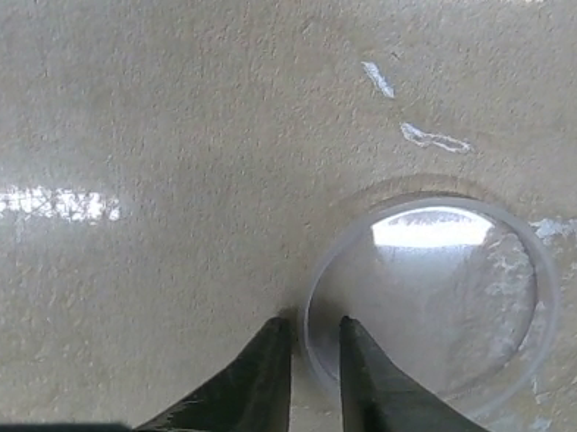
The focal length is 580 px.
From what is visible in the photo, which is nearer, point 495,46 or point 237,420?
point 237,420

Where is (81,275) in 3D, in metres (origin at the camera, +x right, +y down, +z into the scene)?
(-0.051, 0.015, 0.144)

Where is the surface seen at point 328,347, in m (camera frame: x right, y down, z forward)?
(0.011, 0.035, 0.152)

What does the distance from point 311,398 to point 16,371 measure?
0.079m

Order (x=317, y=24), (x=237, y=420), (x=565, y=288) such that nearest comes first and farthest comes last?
1. (x=237, y=420)
2. (x=317, y=24)
3. (x=565, y=288)

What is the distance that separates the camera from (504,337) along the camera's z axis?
0.500 ft

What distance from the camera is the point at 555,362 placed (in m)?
0.155

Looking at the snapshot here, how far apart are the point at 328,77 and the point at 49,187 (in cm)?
6.9

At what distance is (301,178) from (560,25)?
0.219 ft

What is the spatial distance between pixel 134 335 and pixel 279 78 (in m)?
0.074

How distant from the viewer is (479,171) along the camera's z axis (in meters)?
0.137

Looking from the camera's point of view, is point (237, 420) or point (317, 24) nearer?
point (237, 420)

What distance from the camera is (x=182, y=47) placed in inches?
5.02

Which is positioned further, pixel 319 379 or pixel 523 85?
pixel 319 379

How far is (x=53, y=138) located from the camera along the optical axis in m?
0.133

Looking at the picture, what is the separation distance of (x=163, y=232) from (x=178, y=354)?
34 millimetres

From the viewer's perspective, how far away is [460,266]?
0.145 meters

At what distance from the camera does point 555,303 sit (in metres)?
0.150

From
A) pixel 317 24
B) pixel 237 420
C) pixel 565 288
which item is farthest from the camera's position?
pixel 565 288

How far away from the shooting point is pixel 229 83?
0.427 feet

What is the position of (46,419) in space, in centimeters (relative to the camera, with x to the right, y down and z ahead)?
(-6.6, 5.6, 15.7)

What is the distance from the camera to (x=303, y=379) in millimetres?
155

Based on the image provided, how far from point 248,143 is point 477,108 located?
5.3 cm
